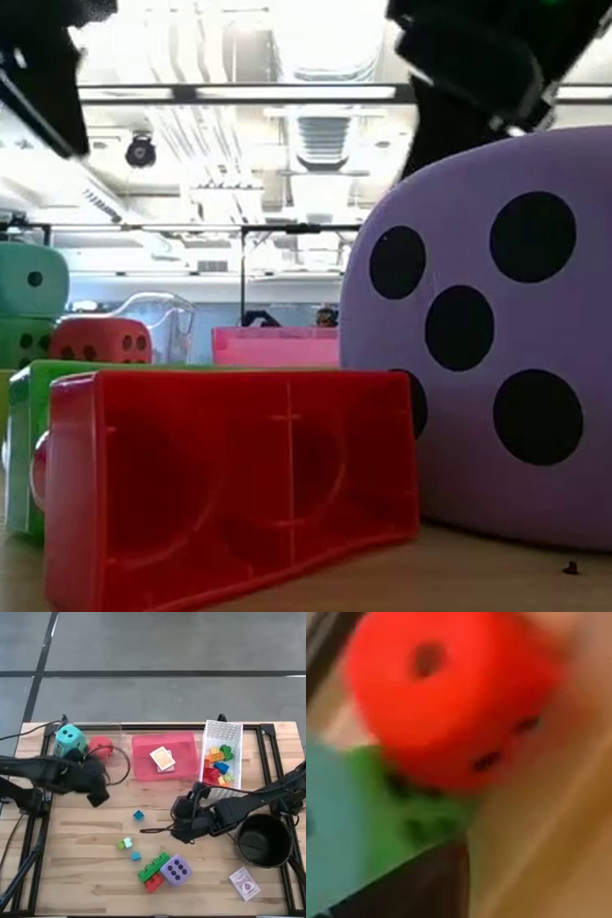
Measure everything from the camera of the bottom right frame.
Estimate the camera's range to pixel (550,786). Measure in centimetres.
I'd estimate 31.9 cm.

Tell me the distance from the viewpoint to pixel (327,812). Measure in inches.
About 10.1 in.

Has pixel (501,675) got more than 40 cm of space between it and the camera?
No.

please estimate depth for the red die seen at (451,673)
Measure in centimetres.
Maybe 26.1 cm.

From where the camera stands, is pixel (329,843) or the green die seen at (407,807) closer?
That's pixel (329,843).

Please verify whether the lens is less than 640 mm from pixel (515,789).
Yes.

